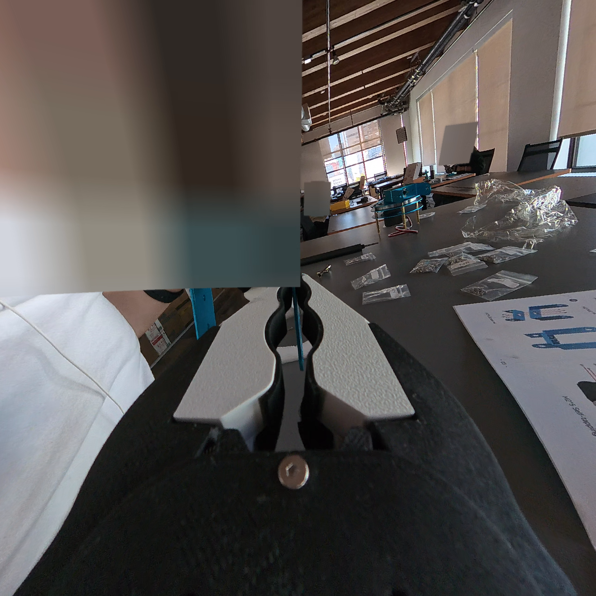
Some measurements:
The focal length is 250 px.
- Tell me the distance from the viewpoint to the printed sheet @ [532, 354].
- Around 0.2 meters
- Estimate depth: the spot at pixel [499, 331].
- Around 0.2 meters
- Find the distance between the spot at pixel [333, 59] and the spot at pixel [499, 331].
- Around 5.8 meters
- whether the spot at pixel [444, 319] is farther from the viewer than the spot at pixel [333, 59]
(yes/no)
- No
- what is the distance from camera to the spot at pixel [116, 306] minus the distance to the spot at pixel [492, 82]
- Around -4.4 meters
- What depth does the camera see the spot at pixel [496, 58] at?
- Around 4.4 meters
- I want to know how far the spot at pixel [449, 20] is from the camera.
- Around 4.7 meters
